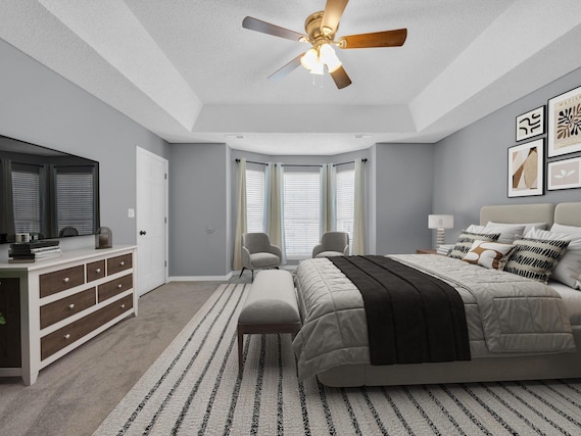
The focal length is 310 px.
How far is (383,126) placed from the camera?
4.77m

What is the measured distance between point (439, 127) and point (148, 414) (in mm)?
4845

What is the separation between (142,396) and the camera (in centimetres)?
197

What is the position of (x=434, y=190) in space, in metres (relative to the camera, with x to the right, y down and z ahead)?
(2.64, -0.51, 5.60)

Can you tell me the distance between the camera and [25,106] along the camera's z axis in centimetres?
254

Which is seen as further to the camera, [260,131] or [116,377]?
[260,131]

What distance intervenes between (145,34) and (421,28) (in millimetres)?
2589

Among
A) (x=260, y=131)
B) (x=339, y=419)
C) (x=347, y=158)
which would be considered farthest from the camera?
(x=347, y=158)

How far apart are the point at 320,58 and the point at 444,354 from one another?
7.87ft

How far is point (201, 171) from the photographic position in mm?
5543

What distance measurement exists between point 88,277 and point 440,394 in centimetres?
293

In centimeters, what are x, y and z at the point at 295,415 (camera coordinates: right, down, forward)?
(3, 115, 179)

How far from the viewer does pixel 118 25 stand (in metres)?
2.61

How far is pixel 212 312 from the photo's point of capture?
3706 mm

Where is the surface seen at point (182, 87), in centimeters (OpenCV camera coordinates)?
(-139, -168, 395)

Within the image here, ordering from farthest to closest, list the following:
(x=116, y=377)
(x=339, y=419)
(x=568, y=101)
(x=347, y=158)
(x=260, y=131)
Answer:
(x=347, y=158) → (x=260, y=131) → (x=568, y=101) → (x=116, y=377) → (x=339, y=419)

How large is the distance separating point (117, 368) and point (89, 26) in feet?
8.66

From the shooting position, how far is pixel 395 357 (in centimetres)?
192

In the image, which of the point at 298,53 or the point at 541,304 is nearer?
the point at 541,304

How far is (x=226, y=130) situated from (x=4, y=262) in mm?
3203

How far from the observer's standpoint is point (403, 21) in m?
2.76

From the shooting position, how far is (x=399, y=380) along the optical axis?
2.02 metres
